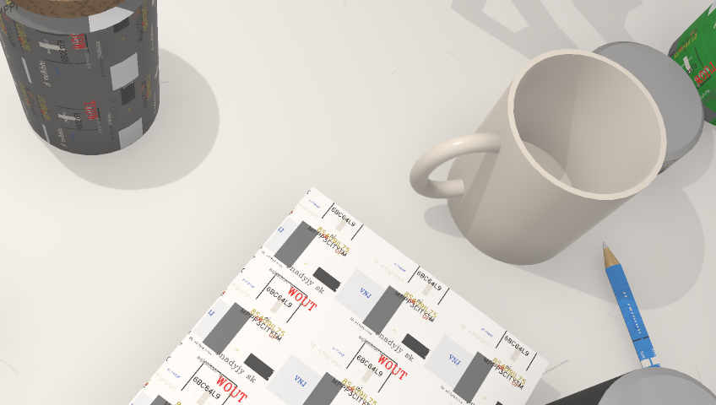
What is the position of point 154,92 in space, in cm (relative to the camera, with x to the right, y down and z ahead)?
(-10.7, -5.8, 41.9)

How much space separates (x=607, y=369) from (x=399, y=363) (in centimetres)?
13.3

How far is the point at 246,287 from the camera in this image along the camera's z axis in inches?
15.48

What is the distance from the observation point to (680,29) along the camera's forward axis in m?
0.563

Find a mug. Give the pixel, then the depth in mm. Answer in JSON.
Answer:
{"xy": [568, 137], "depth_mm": 471}

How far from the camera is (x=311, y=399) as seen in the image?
37.9 centimetres

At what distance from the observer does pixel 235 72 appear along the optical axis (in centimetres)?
47.4

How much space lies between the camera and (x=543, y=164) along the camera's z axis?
1.606 ft

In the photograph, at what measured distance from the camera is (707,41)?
1.631 ft

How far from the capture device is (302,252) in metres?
0.407

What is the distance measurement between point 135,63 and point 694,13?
1.328ft

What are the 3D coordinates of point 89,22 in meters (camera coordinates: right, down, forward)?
(-0.111, -0.074, 0.329)

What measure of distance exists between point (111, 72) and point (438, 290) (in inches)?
7.61

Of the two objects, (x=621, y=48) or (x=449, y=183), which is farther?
(x=621, y=48)

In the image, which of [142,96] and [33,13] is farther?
[142,96]

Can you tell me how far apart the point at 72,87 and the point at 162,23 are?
12.5 centimetres

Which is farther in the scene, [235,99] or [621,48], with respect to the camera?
[621,48]

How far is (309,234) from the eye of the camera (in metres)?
0.411
